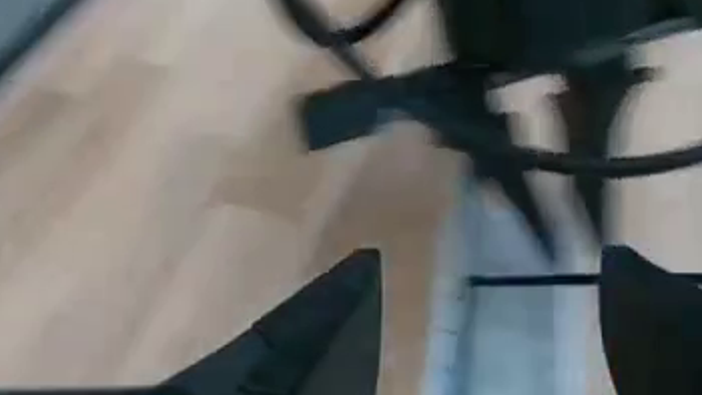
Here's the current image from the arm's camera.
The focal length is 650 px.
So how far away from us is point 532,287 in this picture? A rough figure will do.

30 cm

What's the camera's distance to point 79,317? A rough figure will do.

30 cm

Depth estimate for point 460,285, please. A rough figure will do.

30 cm

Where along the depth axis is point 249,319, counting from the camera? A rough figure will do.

30 cm

